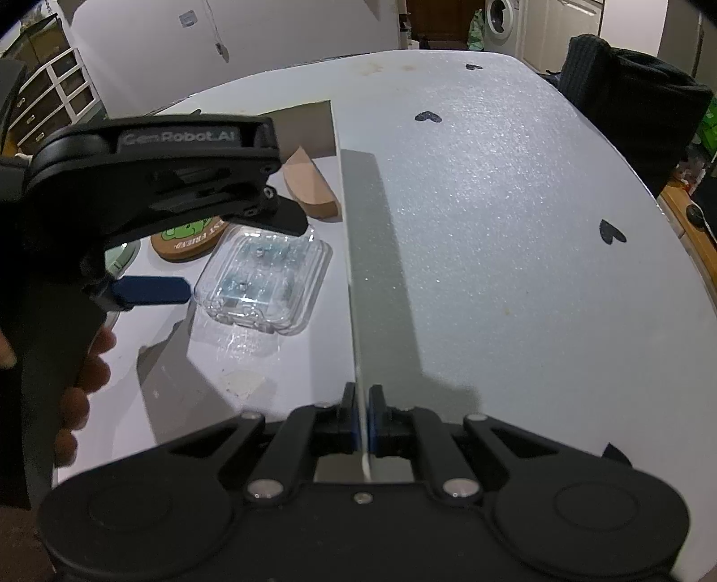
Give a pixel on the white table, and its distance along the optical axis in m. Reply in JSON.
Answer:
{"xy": [515, 224], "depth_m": 0.216}

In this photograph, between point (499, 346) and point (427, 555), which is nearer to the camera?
point (427, 555)

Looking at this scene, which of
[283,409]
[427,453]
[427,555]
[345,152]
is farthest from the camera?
[345,152]

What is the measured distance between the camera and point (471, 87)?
0.33 m

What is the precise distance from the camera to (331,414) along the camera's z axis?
9.7cm

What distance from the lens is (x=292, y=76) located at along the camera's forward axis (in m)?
0.40

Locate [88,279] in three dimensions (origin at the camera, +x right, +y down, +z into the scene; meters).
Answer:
(-0.133, -0.015, 0.119)

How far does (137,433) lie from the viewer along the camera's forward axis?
0.17 metres

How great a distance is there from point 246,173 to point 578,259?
0.21 metres

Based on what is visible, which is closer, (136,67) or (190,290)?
(190,290)

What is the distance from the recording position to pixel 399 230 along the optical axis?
22.2cm

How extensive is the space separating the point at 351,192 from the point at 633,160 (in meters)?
0.52

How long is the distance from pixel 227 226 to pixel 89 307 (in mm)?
129

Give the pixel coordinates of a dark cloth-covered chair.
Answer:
[627,98]

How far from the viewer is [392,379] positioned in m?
0.17

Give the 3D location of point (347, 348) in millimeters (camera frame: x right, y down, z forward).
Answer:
(-10, 21, 183)

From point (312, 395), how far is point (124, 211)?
0.13 metres

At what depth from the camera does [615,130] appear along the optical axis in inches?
13.28

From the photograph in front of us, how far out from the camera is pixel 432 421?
8.6cm
